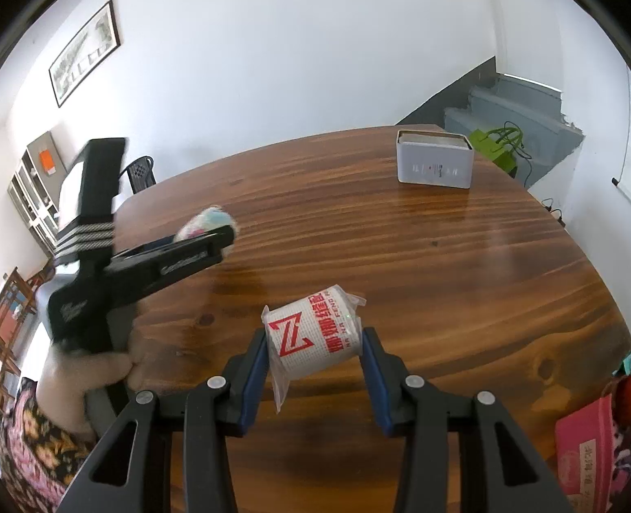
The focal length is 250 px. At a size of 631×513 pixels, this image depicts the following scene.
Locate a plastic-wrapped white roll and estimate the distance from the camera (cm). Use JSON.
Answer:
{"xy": [313, 337], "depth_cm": 10.8}

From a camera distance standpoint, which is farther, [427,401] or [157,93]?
[157,93]

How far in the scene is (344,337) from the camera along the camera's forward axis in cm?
10.9

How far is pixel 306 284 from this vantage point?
226 mm

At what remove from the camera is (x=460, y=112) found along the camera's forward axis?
1.291 metres

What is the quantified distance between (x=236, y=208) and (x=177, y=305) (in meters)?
0.181

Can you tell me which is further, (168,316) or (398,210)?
(398,210)

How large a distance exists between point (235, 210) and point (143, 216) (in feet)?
0.959

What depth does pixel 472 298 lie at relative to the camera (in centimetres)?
17.7

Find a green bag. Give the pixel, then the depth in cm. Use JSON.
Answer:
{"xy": [499, 145], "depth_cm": 76.6}

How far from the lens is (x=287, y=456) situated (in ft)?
0.392

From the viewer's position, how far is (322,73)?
1316 mm

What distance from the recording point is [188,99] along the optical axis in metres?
1.412

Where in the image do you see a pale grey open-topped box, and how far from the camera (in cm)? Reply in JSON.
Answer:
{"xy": [435, 162], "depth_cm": 29.0}

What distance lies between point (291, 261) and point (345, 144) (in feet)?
1.146

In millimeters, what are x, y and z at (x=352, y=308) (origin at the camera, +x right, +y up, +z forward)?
(18, -25, 117)

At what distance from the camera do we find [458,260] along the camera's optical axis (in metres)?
0.209

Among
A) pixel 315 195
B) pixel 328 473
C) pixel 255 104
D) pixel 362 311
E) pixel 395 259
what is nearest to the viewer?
pixel 328 473

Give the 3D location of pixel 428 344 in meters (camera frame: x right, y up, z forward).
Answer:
(0.082, -0.062, 0.159)

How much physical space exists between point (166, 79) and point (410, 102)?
5.823ft

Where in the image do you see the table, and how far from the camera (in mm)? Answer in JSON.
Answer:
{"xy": [441, 277], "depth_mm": 200}
